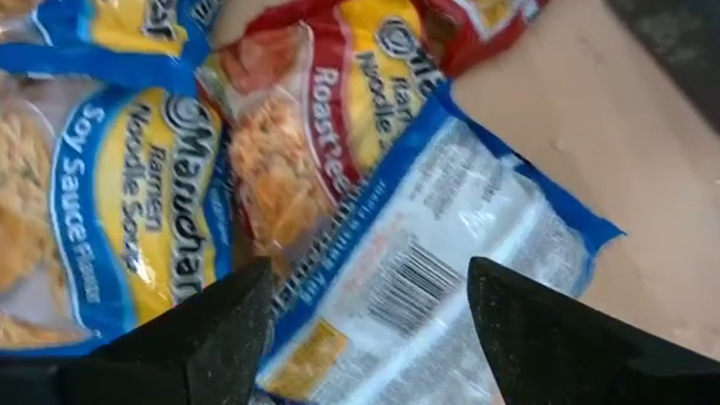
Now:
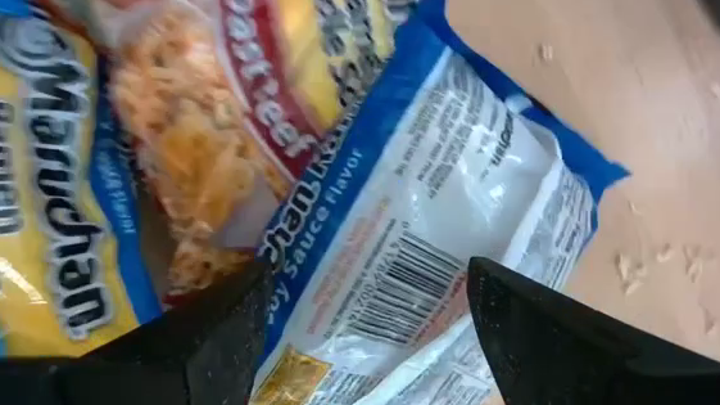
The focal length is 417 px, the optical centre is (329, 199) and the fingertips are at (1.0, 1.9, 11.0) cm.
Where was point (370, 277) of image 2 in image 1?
[385, 273]
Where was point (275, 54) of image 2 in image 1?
[342, 130]
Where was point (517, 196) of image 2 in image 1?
[502, 225]
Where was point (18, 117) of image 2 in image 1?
[169, 159]
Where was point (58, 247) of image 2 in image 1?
[180, 246]
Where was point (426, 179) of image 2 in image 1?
[431, 205]
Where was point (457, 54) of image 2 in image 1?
[462, 123]
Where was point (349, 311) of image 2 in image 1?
[368, 298]
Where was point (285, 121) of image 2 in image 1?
[343, 174]
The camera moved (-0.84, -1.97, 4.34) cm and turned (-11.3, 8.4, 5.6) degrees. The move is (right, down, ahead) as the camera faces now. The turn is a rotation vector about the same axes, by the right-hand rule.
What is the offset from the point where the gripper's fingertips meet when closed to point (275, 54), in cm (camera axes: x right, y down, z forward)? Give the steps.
In image 1: (342, 130)
Lens distortion: small, but the shift is too small to rely on once the turn is undone
Depth by eye ≈ 12.0 cm
Right of the camera = (x − centre x) × depth ÷ focal length = (275 − 329) × 12.0 ÷ 417 = -1.6 cm
Down from the camera = (y − centre y) × depth ÷ focal length = (54 − 199) × 12.0 ÷ 417 = -4.2 cm
Offset = (right, down, depth) − fingertips = (-1.6, -4.2, 12.0) − (1.0, 1.9, 11.0) = (-2.6, -6.1, 1.0) cm
Between the fingers? no
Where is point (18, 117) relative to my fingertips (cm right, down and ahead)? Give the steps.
In image 1: (169, 159)
Lens distortion: small
With the camera's turn undone = (169, 159) rotated by (11.3, -8.4, -5.6) degrees = (78, 88)
Shift in x = 78 − 18 = 60 px
Pixels from centre = 78 − 329 = -251 px
Depth = (focal length × move right − pixels from centre × move ahead) ÷ shift = (417 × (-0.84) − (-251) × 4.34) ÷ 60 = (-350.28 − (-1089.34)) ÷ 60 = 739.06 ÷ 60 = 12.3 cm
Right of the camera = (x − centre x) × depth ÷ focal length = (18 − 329) × 12.3 ÷ 417 = -9.2 cm
Down from the camera = (y − centre y) × depth ÷ focal length = (117 − 199) × 12.3 ÷ 417 = -2.4 cm
Offset = (right, down, depth) − fingertips = (-9.2, -2.4, 12.3) − (1.0, 1.9, 11.0) = (-10.2, -4.3, 1.3) cm
Between the fingers? no
